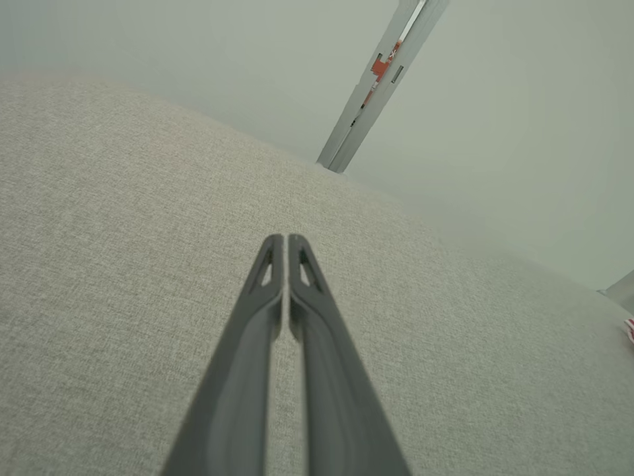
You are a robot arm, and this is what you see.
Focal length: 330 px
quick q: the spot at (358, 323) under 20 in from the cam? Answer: Yes.
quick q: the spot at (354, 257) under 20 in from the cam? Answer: Yes.
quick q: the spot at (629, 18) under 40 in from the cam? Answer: Yes.
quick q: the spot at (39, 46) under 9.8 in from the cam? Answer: No.
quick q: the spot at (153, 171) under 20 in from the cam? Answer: Yes.
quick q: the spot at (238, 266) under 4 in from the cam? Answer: No.
